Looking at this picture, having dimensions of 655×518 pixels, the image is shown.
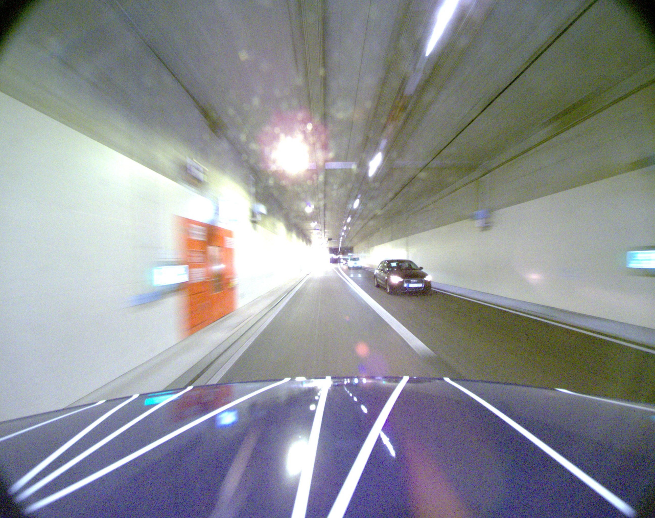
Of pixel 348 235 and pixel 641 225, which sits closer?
pixel 641 225

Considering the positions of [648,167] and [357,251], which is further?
[357,251]

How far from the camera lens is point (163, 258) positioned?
4.01m

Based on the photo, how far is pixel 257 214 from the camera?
8.35 m

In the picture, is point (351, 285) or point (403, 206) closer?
point (351, 285)

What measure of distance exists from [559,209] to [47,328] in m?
9.61

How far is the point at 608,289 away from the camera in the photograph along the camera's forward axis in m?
4.88

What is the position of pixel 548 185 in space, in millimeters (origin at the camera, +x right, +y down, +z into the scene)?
(5865, -2037, 6149)

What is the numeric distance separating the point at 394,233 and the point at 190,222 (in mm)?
18555

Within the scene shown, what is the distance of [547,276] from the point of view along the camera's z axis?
20.5 ft

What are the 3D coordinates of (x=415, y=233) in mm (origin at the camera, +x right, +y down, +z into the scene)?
(5959, -1955, 15762)

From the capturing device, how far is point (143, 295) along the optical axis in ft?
11.6

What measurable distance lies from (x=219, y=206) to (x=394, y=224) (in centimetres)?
1765

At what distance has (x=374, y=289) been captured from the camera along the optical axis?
11599 mm

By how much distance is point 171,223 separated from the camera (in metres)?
4.23

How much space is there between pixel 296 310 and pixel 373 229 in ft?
73.0

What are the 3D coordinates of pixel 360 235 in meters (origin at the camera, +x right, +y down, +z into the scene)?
(4.93, -4.06, 35.23)

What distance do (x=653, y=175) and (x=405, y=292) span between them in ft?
23.2

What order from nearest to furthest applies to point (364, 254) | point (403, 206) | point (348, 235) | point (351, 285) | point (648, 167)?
point (648, 167) < point (351, 285) < point (403, 206) < point (348, 235) < point (364, 254)

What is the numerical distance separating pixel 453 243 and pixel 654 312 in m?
7.06

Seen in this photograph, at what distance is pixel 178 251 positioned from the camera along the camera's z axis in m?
4.40

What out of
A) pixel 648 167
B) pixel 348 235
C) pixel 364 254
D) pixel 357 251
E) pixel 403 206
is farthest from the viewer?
pixel 357 251

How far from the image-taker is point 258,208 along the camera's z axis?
976 centimetres
